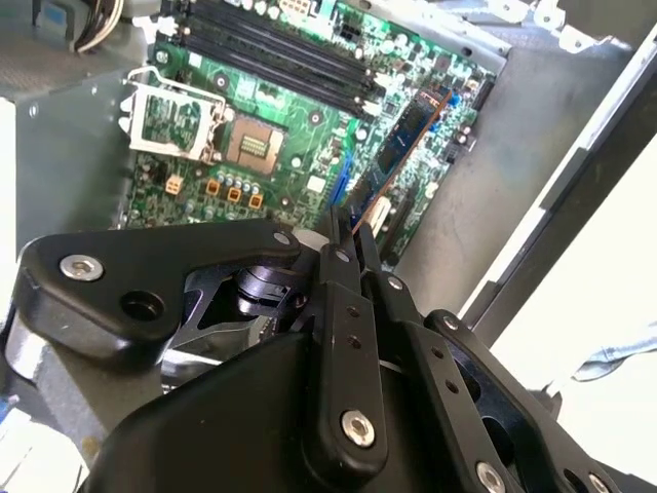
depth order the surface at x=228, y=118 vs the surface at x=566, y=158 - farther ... The surface at x=228, y=118
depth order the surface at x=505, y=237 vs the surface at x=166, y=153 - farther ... The surface at x=166, y=153
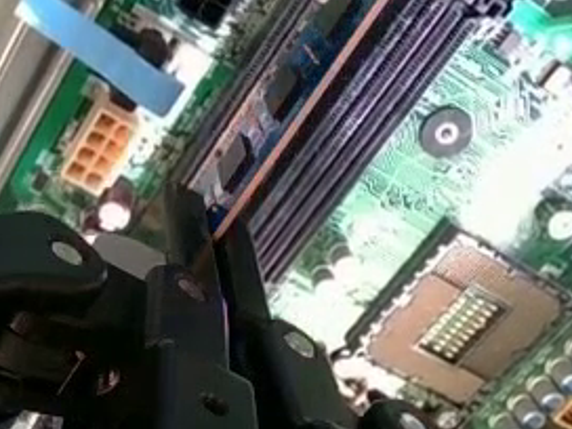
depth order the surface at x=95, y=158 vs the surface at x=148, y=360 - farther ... The surface at x=95, y=158
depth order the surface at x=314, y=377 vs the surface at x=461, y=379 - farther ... The surface at x=461, y=379
